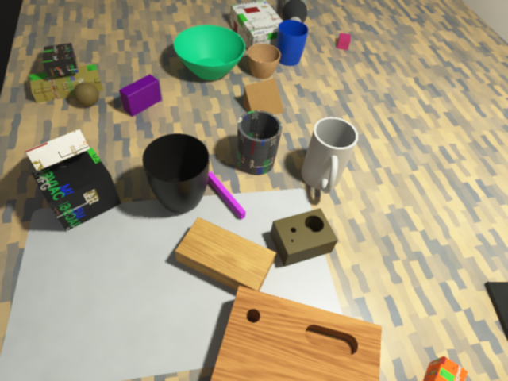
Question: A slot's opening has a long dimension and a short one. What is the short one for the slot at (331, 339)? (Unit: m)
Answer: 0.023 m

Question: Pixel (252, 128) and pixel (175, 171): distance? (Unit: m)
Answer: 0.147 m

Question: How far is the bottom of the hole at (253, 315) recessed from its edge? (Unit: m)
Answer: 0.031 m

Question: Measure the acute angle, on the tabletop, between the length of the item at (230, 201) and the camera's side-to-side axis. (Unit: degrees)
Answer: 52 degrees

